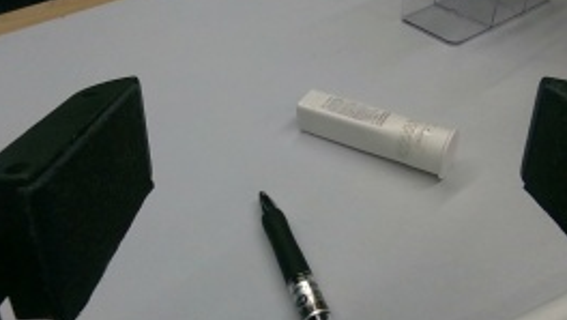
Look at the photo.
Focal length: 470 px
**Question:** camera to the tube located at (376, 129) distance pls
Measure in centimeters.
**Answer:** 24.4 cm

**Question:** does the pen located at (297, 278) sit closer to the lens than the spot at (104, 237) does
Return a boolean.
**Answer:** false

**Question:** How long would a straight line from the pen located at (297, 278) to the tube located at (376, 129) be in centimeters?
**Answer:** 9.1 cm

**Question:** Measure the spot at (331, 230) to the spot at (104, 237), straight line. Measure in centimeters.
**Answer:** 15.1 cm

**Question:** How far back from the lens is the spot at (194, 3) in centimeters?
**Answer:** 42.7 cm

